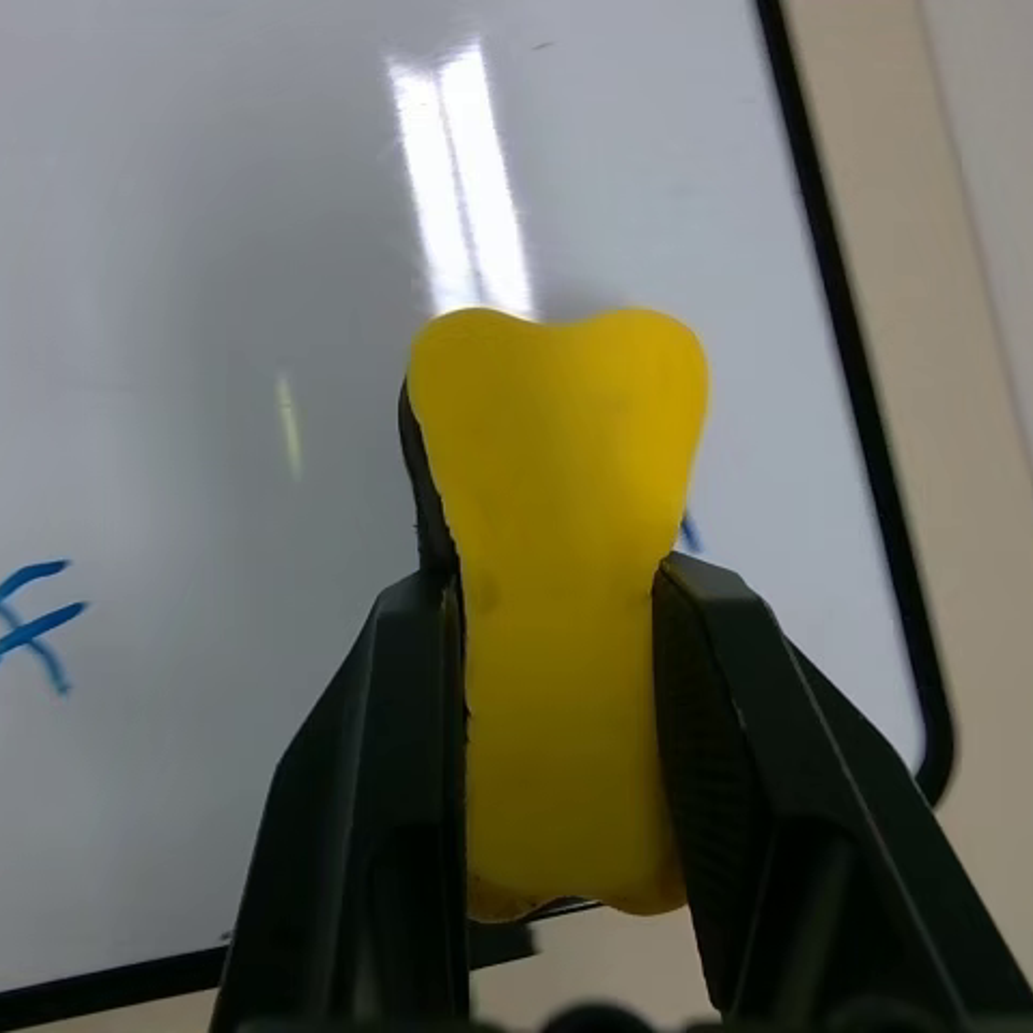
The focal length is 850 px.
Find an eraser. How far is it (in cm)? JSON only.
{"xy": [564, 584], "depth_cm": 9.2}
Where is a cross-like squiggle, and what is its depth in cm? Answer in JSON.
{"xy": [13, 633], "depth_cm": 13.6}
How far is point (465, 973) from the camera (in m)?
0.067
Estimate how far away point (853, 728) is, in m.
0.068
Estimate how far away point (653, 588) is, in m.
0.092
